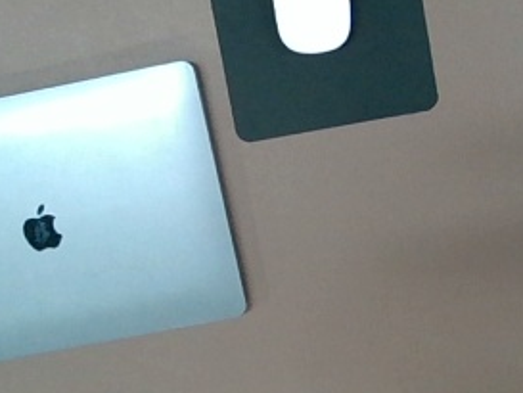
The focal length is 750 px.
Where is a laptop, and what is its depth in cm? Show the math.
Pixel: (48, 219)
Opposite edges: (11, 95), (62, 347)
Span in the image = √((62 − 11)² + (347 − 95)²) = 257 px
True span ≈ 21.0 cm
Distance = focal length × true span / span in the image = 750 × 21.0 / 257 = 61.3 cm
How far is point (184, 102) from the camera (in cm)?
58.6
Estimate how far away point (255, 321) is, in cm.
61.9
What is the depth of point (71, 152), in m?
0.591
